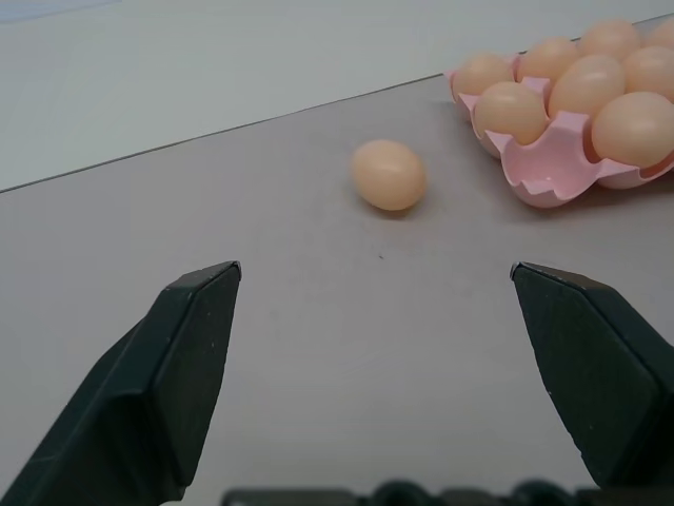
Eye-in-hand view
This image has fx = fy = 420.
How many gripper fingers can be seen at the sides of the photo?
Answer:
There are two gripper fingers.
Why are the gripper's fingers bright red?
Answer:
They aren't red; they're dark, nearly black.
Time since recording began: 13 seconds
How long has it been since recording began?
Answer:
It has been 13 seconds since recording began.
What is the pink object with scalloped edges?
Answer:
It is an egg holder.
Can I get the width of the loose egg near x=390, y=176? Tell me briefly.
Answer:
4.2cm, roughly.
